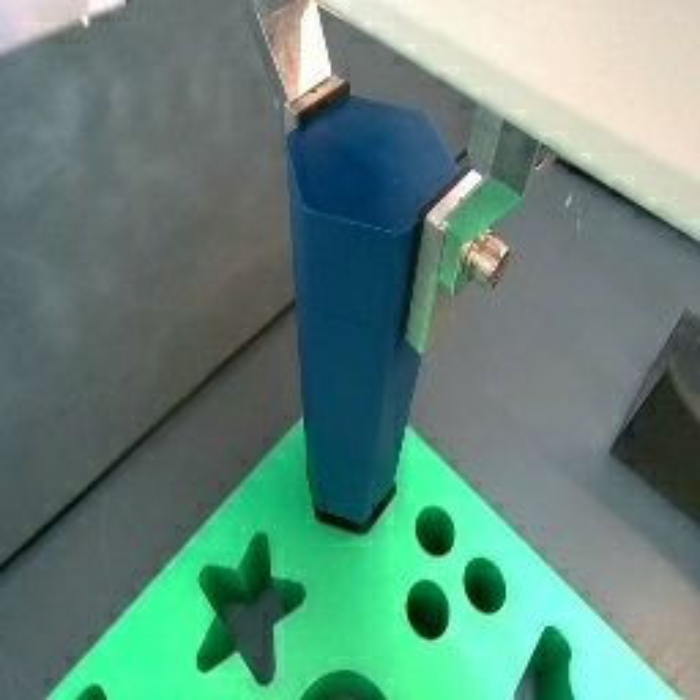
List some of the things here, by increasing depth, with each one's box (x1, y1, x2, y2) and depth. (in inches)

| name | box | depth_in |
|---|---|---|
| green board with holes | [52, 424, 675, 700] | 8.7 |
| black block | [612, 312, 700, 525] | 10.7 |

